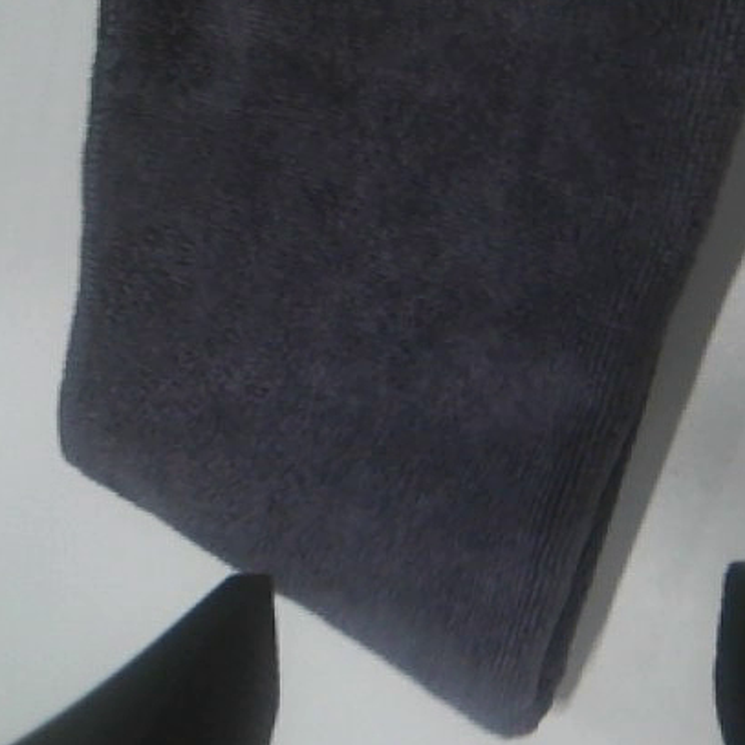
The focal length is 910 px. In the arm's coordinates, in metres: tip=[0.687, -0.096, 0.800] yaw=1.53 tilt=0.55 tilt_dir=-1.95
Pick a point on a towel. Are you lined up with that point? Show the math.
Towel: pixel (392, 227)
Spot straight below the gripper: (643, 513)
Error right in the picture ≈ -0.053 m
Error up in the picture ≈ 0.052 m
Picture right, in the arm's axes = (cos(yaw), sin(yaw)) = (cos(1.53), sin(1.53)) = (0.041, 0.999)
Picture up, in the arm's axes = (-sin(yaw), cos(yaw)) = (-0.999, 0.041)
Move = error right × picture right + error up × picture up = -0.053 × (0.041, 0.999) + 0.052 × (-0.999, 0.041) = (-0.054, -0.051) m
Target = tip + move = (0.687, -0.096) + (-0.054, -0.051) = (0.633, -0.147) m
Length of the move = √((-0.054)² + (-0.051)²) = 0.074 m
Lined up (within 0.02 m)? 0.074 ≥ 0.02, so no
